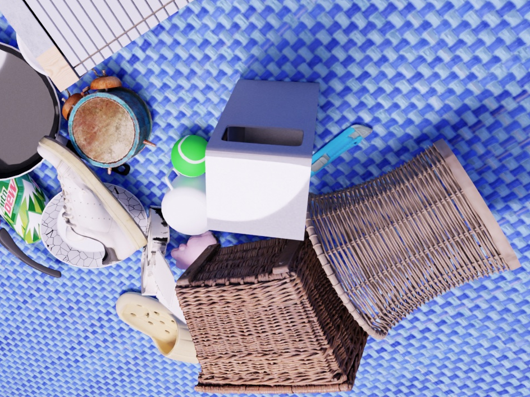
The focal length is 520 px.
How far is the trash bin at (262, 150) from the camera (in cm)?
67.4
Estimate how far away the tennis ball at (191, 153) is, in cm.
80.2
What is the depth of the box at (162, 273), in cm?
88.1
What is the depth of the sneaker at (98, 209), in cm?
82.6
